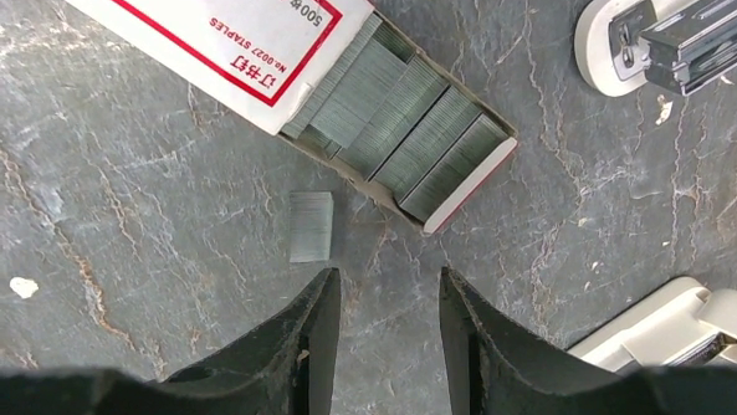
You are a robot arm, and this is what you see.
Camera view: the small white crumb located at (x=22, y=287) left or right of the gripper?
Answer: Left, judging by the image.
